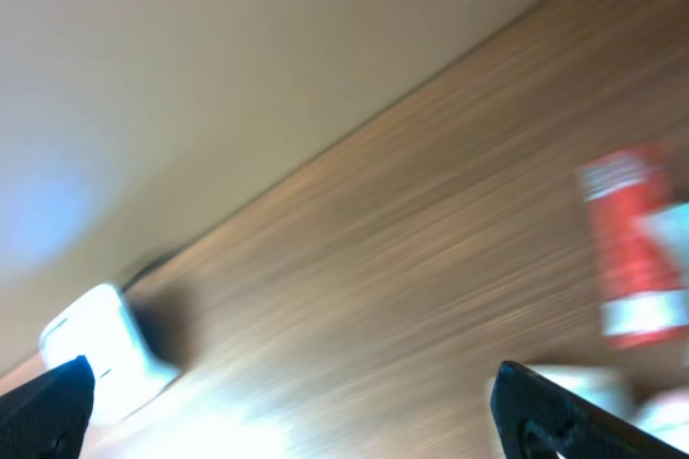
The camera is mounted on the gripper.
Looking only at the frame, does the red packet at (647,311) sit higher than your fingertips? yes
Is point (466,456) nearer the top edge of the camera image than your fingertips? no
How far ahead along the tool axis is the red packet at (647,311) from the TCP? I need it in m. 0.167 metres
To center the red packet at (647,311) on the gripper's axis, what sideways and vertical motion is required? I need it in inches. right 9.7 inches / down 4.0 inches
